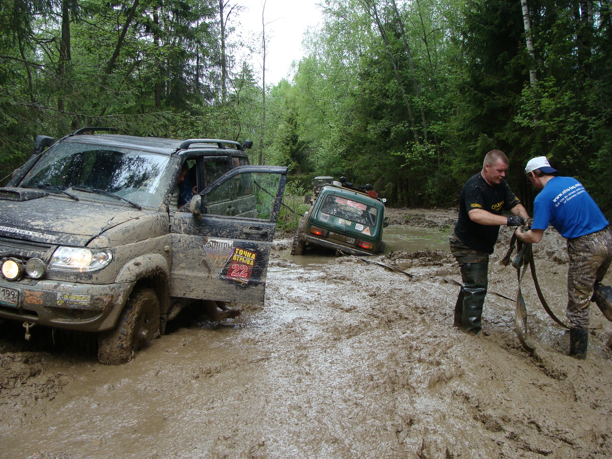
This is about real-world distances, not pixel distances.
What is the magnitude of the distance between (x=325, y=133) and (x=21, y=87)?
112 ft

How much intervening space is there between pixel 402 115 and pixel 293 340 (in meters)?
25.0

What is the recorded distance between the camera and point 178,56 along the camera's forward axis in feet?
61.1

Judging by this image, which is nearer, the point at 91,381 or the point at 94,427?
the point at 94,427

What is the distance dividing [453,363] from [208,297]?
2.43 m

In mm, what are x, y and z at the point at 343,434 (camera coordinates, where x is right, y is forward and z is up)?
(245, 3002, -1353)

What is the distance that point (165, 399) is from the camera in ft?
11.2

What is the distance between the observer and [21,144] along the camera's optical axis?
8570 millimetres

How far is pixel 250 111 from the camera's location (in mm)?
22188

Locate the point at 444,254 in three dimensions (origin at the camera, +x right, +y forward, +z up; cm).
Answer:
(341, 1117, -61)

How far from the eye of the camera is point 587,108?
12992 millimetres

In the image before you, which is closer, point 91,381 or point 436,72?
point 91,381

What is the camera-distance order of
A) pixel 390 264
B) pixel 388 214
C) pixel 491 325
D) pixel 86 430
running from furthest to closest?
1. pixel 388 214
2. pixel 390 264
3. pixel 491 325
4. pixel 86 430

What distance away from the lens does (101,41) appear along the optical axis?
14.9 metres

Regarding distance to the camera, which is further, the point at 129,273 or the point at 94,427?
the point at 129,273

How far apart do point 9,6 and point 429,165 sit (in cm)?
2191

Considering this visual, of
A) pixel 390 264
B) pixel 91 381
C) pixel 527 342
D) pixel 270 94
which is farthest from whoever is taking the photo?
pixel 270 94

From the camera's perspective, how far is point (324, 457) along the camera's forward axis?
2.75 meters

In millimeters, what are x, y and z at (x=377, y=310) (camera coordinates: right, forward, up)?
(990, 6258, -1122)

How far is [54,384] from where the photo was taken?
340 centimetres

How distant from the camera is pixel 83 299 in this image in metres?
3.40

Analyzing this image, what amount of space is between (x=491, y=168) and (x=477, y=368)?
200 cm

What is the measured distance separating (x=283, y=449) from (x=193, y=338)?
2.14 meters
